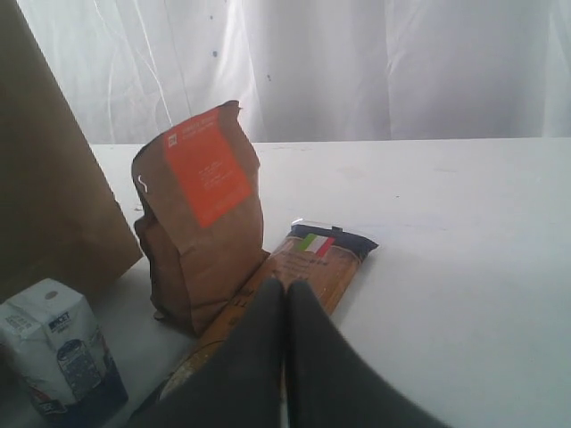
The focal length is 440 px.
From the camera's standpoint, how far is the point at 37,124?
1.089 ft

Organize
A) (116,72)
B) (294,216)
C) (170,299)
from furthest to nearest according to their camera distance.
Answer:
1. (116,72)
2. (294,216)
3. (170,299)

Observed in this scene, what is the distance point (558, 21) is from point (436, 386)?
1.934 ft

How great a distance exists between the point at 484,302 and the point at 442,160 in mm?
302

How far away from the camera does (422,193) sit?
55.5 centimetres

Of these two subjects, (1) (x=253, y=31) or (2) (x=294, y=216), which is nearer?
(2) (x=294, y=216)

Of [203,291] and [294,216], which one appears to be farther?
[294,216]

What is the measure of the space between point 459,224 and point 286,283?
0.42 metres

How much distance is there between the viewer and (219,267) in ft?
1.17

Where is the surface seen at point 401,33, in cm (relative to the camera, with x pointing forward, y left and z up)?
(72.7, -19.6, 26.8)

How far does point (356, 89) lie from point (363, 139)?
9.5 cm

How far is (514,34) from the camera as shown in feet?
2.20

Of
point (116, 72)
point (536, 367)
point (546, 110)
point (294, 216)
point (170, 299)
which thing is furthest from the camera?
point (116, 72)

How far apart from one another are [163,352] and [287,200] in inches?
11.35

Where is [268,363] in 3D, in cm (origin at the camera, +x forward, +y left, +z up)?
(7.6, 0.3, -2.9)

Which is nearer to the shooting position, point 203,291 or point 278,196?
point 203,291

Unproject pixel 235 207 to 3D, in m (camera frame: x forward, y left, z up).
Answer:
(0.372, 0.040, -0.009)

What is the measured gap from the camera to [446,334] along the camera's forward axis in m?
0.34

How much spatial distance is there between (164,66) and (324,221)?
542 millimetres

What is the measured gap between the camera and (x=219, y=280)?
36.0 cm

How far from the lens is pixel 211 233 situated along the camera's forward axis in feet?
1.14

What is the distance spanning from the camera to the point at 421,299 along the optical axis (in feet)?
1.26

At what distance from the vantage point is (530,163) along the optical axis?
1.892 ft
